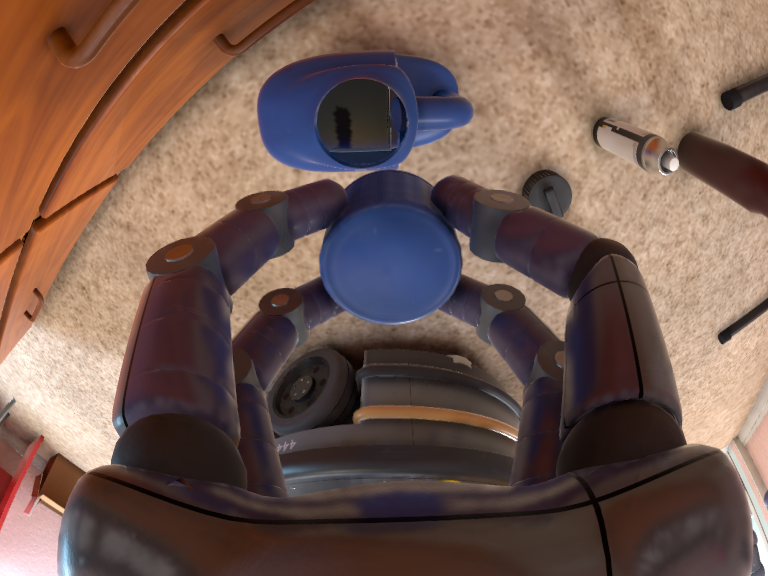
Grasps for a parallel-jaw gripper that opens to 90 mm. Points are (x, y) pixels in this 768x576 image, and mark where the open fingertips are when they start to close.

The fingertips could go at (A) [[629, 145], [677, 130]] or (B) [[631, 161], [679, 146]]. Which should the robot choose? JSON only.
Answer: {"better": "B", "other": "slips"}

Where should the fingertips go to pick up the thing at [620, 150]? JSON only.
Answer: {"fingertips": [[655, 125], [656, 183]]}

